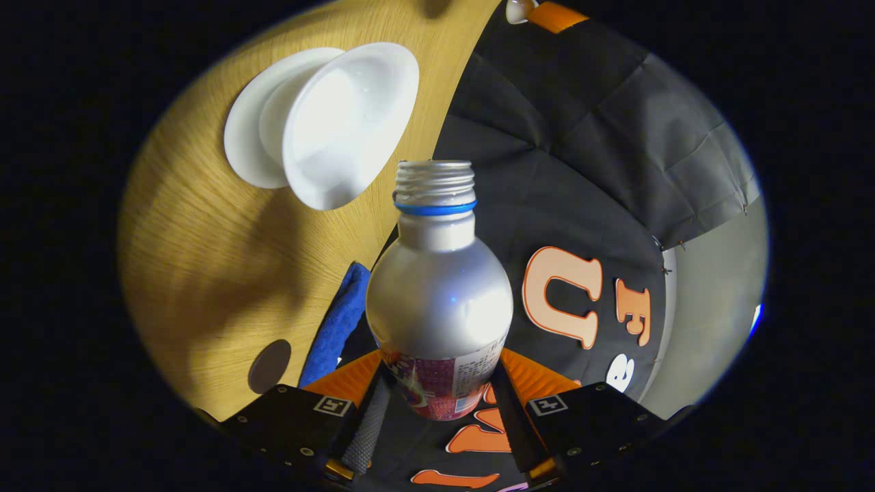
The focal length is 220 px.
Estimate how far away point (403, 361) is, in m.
0.083
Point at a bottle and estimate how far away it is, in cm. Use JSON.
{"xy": [441, 294], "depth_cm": 7.4}
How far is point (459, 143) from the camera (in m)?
0.595
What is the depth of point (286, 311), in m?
0.180
